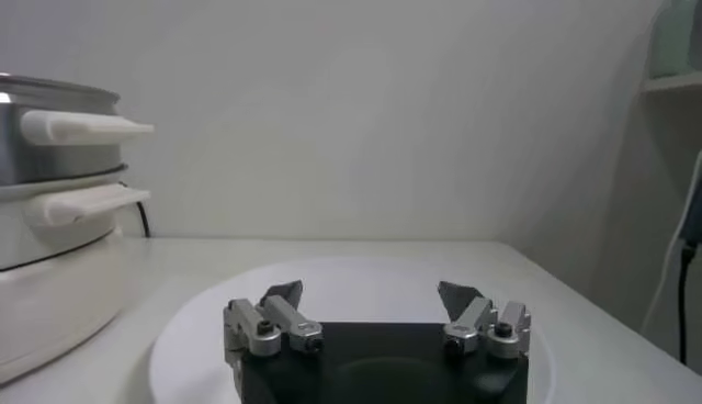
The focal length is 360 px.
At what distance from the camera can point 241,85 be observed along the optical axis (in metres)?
0.578

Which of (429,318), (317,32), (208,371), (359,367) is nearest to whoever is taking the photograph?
(359,367)

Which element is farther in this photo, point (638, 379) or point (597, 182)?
point (597, 182)

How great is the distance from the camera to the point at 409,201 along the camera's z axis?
2.036 ft

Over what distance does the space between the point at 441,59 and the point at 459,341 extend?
1.724 ft

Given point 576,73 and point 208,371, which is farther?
point 576,73

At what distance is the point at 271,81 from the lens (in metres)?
0.578

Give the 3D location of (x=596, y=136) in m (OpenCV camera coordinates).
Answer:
(0.410, -0.114, 0.606)

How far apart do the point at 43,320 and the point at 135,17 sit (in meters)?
0.487

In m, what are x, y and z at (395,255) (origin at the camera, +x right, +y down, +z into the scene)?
(0.063, 0.080, 0.561)

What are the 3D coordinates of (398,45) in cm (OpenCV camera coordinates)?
(6.9, -25.0, 56.8)

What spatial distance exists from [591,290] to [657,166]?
247 mm

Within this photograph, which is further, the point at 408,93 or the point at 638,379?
the point at 408,93

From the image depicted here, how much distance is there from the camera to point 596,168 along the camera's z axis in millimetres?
618

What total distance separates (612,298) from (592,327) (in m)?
0.404

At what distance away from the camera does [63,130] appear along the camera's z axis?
249mm

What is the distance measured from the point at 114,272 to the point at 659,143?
82.0 cm

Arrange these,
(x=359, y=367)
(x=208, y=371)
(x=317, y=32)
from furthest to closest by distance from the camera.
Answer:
(x=317, y=32) → (x=208, y=371) → (x=359, y=367)

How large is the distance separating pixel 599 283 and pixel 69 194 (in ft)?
2.615

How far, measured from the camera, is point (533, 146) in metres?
0.607

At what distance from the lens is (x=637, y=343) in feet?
1.098

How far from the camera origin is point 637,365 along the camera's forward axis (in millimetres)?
303

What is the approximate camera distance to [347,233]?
628 mm
